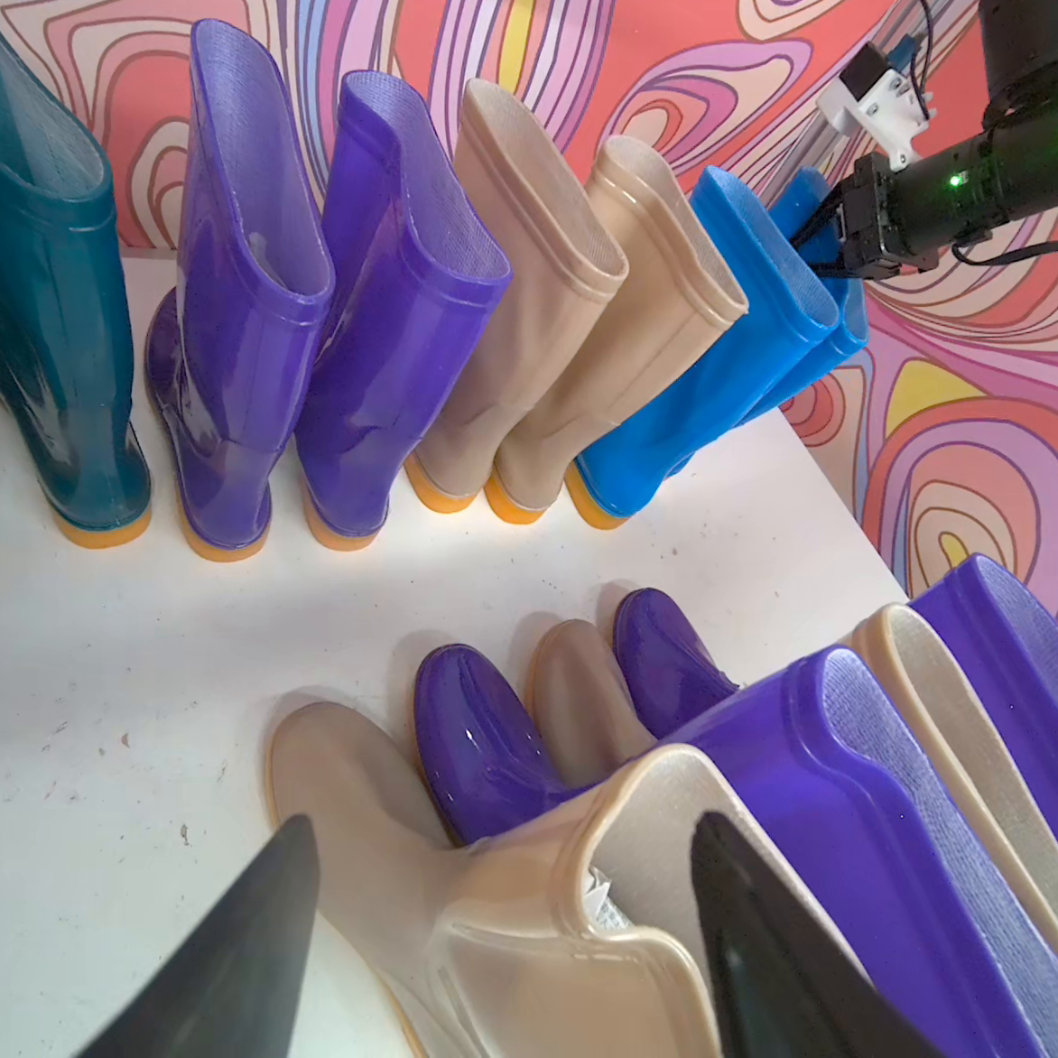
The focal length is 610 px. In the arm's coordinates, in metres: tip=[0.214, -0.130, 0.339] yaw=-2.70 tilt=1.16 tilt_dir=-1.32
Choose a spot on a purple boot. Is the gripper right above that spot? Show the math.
Purple boot: pixel (233, 341)
Going straight down, the gripper lands at: (273, 957)
Offset right in the picture ~ -0.084 m
Offset up in the picture ~ 0.197 m
Picture right, in the arm's axes = (cos(yaw), sin(yaw)) = (cos(-2.70), sin(-2.70)) = (-0.904, -0.427)
Picture up, in the arm's axes = (-sin(yaw), cos(yaw)) = (0.427, -0.904)
Move = offset right * picture right + offset up * picture up = -0.084 * (-0.904, -0.427) + 0.197 * (0.427, -0.904) = (0.160, -0.142) m
New position = tip + move = (0.214, -0.130) + (0.160, -0.142) = (0.374, -0.272) m
Distance to move = sqrt(0.160**2 + (-0.142)**2) = 0.214 m
Lined up (within 0.02 m)? 0.214 >= 0.02, so no
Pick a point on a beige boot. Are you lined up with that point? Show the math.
Beige boot: pixel (522, 187)
Going straight down, the gripper lands at: (273, 957)
Offset right in the picture ~ 0.034 m
Offset up in the picture ~ 0.322 m
Picture right, in the arm's axes = (cos(yaw), sin(yaw)) = (cos(-2.70), sin(-2.70)) = (-0.904, -0.427)
Picture up, in the arm's axes = (-sin(yaw), cos(yaw)) = (0.427, -0.904)
Move = offset right * picture right + offset up * picture up = 0.034 * (-0.904, -0.427) + 0.322 * (0.427, -0.904) = (0.107, -0.306) m
New position = tip + move = (0.214, -0.130) + (0.107, -0.306) = (0.321, -0.436) m
Distance to move = sqrt(0.107**2 + (-0.306)**2) = 0.324 m
Lined up (within 0.02 m)? 0.324 >= 0.02, so no
